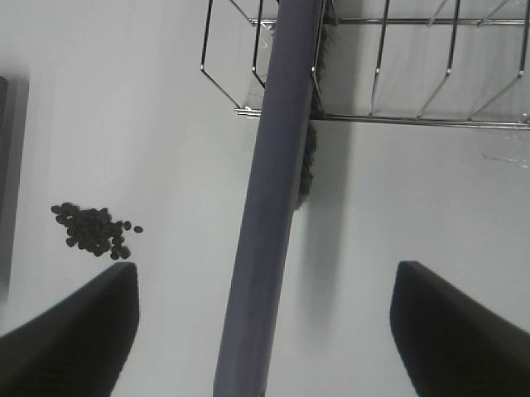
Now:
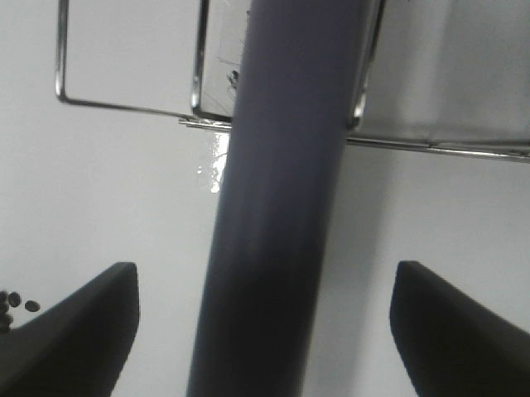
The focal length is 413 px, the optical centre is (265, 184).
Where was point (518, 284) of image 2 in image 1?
[426, 195]
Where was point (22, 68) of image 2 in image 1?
[147, 86]
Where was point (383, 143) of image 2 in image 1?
[346, 119]
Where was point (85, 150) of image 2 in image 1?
[179, 131]
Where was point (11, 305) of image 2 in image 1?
[125, 229]
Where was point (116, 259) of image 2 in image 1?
[192, 195]
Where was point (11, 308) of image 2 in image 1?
[124, 231]
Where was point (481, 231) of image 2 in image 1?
[402, 166]
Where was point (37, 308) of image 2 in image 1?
[141, 230]
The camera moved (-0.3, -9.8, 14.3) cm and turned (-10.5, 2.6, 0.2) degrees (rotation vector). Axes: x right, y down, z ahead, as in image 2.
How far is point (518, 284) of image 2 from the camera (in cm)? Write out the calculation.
Match in image 1: (426, 195)
Lens distortion: small
Corrected for the turn = (426, 195) rotated by (10.5, -2.6, -0.2) degrees = (406, 119)
Shift in y = 119 - 284 = -165 px
Pixels from centre = 119 - 184 = -65 px
Depth = (focal length · move down - pixels from centre · move ahead) / shift = (413 · (-9.8) - (-65) · 14.3) / (-165) = (-4047.4 - (-929.5)) / (-165) = -3117.9 / (-165) = 18.9 cm
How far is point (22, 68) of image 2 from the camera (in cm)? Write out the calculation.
Match in image 1: (147, 86)
Lens distortion: small
Corrected for the turn = (147, 86) rotated by (10.5, -2.6, -0.2) degrees = (118, 0)
Shift in x = 118 - 22 = 96 px
Pixels from centre = 118 - 265 = -147 px
Depth = (focal length · move right - pixels from centre · move ahead) / shift = (413 · (-0.3) - (-147) · 14.3) / 96 = (-123.9 - (-2102.1)) / 96 = 1978.2 / 96 = 20.6 cm
